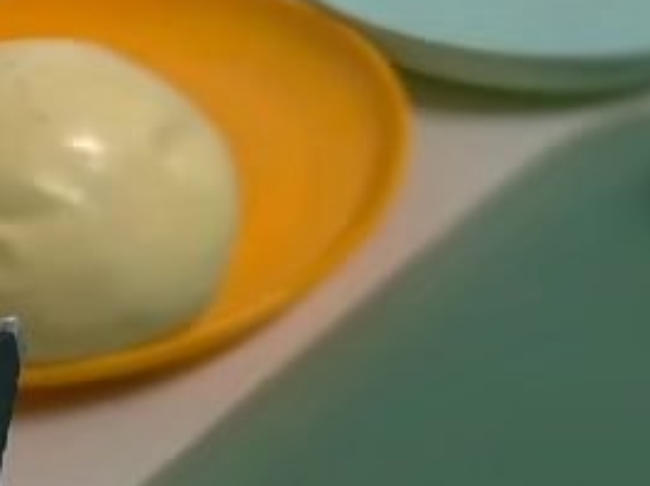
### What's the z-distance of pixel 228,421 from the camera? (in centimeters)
21.7 cm

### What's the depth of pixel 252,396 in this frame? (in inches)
8.8 in

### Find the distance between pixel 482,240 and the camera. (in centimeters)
26.5 cm

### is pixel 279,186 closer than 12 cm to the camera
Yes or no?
no

